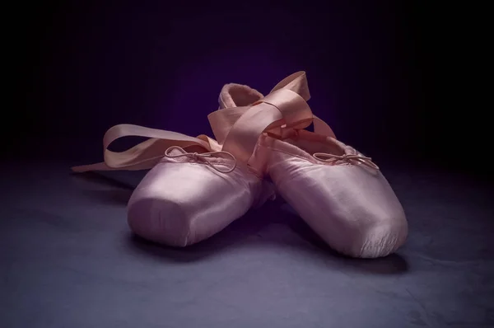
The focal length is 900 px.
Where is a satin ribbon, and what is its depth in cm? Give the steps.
Position in the image: (267, 118)
Edges: (216, 138), (309, 96)
Span in pixels = √((309 − 216)² + (138 − 96)²) = 102 px
Physical span ≈ 9.5 cm
Distance from the camera = focal length × physical span ÷ span in pixels = 900 × 9.5 ÷ 102 = 83.8 cm
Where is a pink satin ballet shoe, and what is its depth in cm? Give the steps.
Position in the image: (199, 172)
Edges: (128, 207), (311, 116)
Span in pixels = √((311 − 128)² + (207 − 116)²) = 204 px
Physical span ≈ 17.5 cm
Distance from the camera = focal length × physical span ÷ span in pixels = 900 × 17.5 ÷ 204 = 77.2 cm
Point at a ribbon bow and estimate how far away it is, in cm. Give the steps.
Position in the image: (202, 157)
Edges: (166, 150), (235, 164)
Span in pixels = √((235 − 166)² + (164 − 150)²) = 70 px
Physical span ≈ 6.2 cm
Distance from the camera = focal length × physical span ÷ span in pixels = 900 × 6.2 ÷ 70 = 79.7 cm
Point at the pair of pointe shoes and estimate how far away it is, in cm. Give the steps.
Position in the image: (245, 166)
Edges: (72, 168), (393, 193)
Span in pixels = √((393 − 72)² + (193 − 168)²) = 322 px
Physical span ≈ 27.4 cm
Distance from the camera = focal length × physical span ÷ span in pixels = 900 × 27.4 ÷ 322 = 76.6 cm
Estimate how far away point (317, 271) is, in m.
0.695
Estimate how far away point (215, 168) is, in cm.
77.2
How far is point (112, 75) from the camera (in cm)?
110.0
